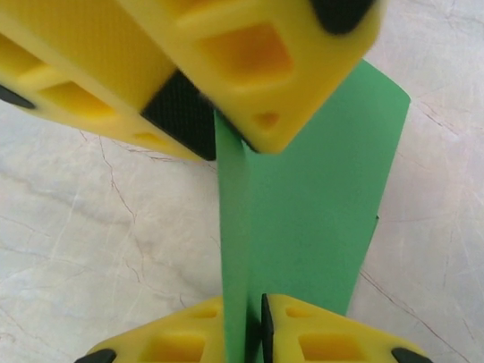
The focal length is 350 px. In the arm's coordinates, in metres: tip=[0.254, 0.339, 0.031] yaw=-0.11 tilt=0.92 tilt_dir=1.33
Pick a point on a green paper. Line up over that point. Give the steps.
Green paper: pixel (298, 209)
Spot straight below the gripper: (241, 318)
Error right in the picture ≈ 0.020 m
Error up in the picture ≈ 0.036 m
Picture right, in the arm's axes = (cos(yaw), sin(yaw)) = (cos(-0.11), sin(-0.11)) = (0.994, -0.110)
Picture up, in the arm's axes = (-sin(yaw), cos(yaw)) = (0.110, 0.994)
Move = error right × picture right + error up × picture up = 0.020 × (0.994, -0.110) + 0.036 × (0.110, 0.994) = (0.024, 0.034) m
New position = tip + move = (0.254, 0.339) + (0.024, 0.034) = (0.278, 0.373) m
Distance to move = √(0.024² + 0.034²) = 0.042 m
Lined up already (within 0.02 m)? 0.042 ≥ 0.02, so no
